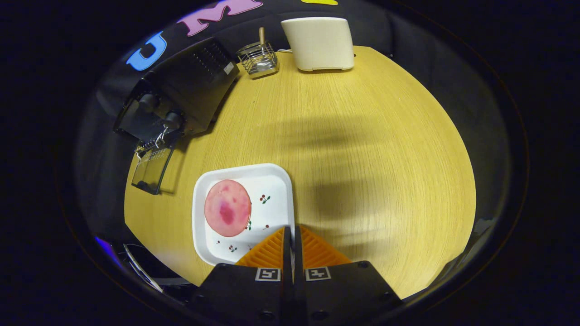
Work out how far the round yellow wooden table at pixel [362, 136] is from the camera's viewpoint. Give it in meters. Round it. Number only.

0.18

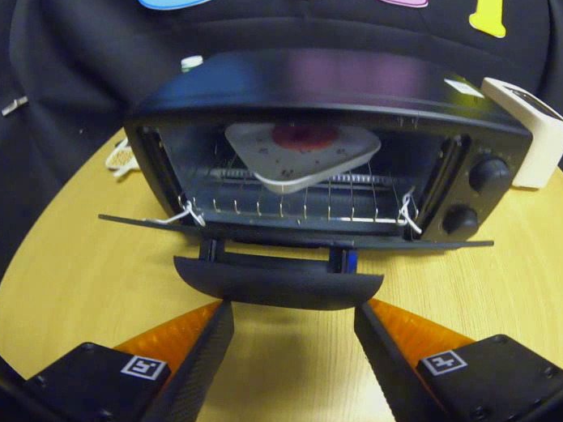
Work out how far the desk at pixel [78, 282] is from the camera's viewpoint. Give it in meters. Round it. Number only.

0.25

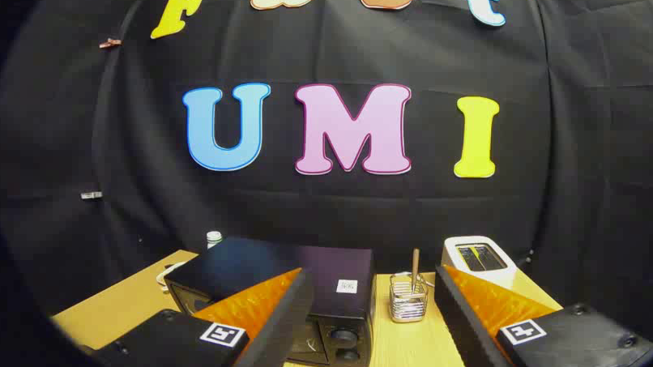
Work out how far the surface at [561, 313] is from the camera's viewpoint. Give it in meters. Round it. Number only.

0.06

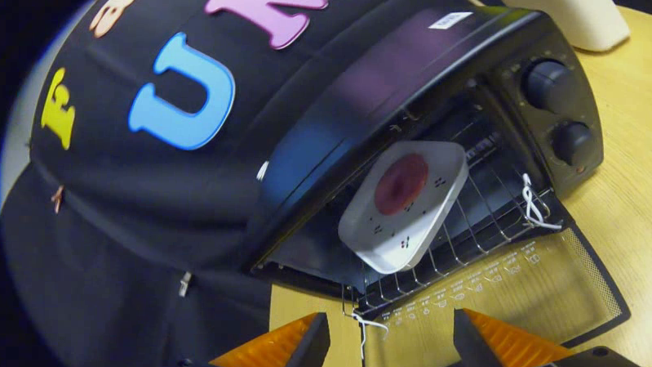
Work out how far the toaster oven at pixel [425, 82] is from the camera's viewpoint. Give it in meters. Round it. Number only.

0.12

